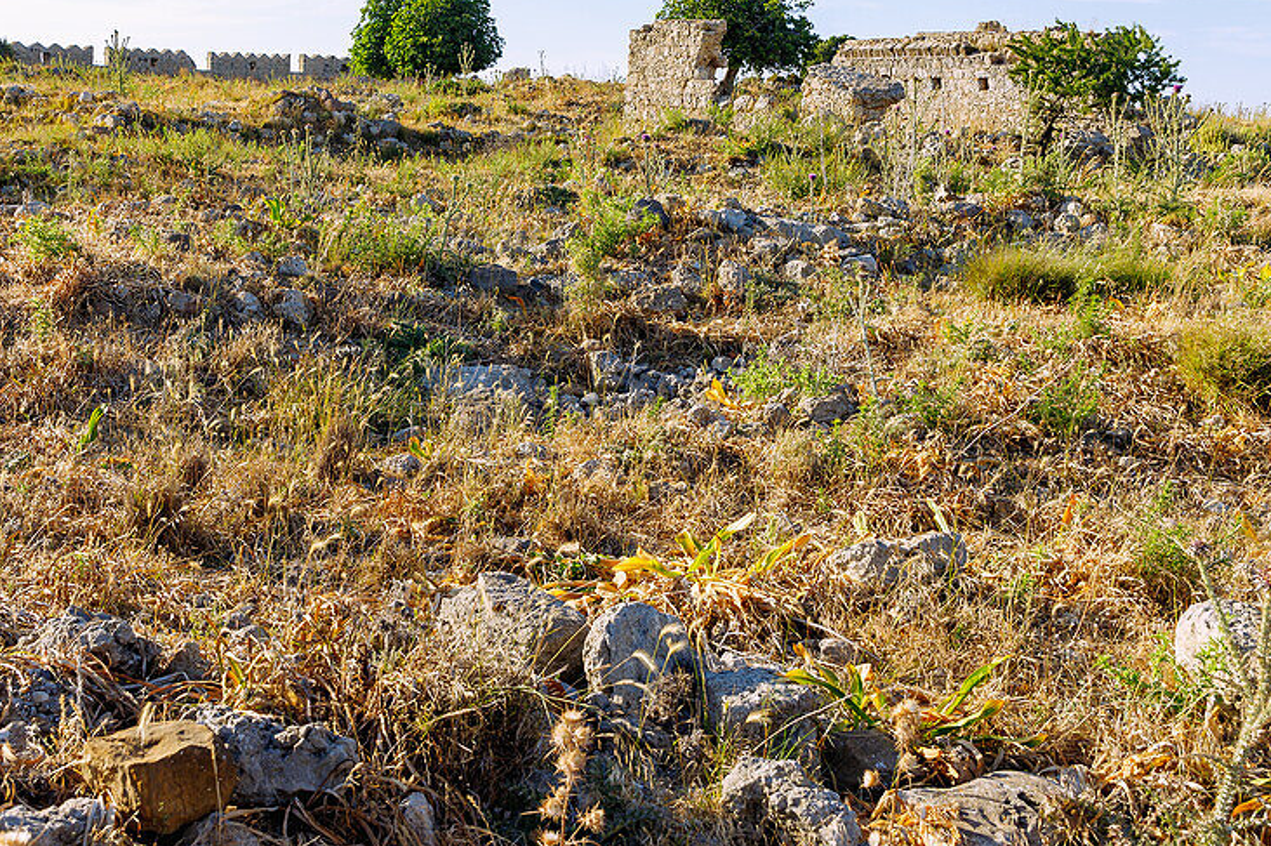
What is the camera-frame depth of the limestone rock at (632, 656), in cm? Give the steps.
Edge pixels: (582, 656), (695, 656)
Real size across the view ~ 29.0 cm
Size in pixels = 695 - 582 = 113 px
Focal length ~ 970 px
Depth = focal length * real size / size in pixels = 970 * 29.0 / 113 = 248.9 cm
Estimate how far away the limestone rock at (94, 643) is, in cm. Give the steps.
Edge pixels: (23, 639), (161, 669)
Real size across the view ~ 34.8 cm
Size in pixels = sqrt((161 - 23)**2 + (669 - 639)**2) = 141 px
Depth = focal length * real size / size in pixels = 970 * 34.8 / 141 = 239.4 cm
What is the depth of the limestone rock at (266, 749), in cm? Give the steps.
Edge pixels: (194, 719), (357, 750)
Real size across the view ~ 34.8 cm
Size in pixels = sqrt((357 - 194)**2 + (750 - 719)**2) = 166 px
Depth = focal length * real size / size in pixels = 970 * 34.8 / 166 = 203.3 cm
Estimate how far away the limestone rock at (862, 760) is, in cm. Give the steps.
Edge pixels: (823, 756), (901, 756)
Real size across the view ~ 18.9 cm
Size in pixels = 901 - 823 = 78 px
Depth = focal length * real size / size in pixels = 970 * 18.9 / 78 = 235.0 cm
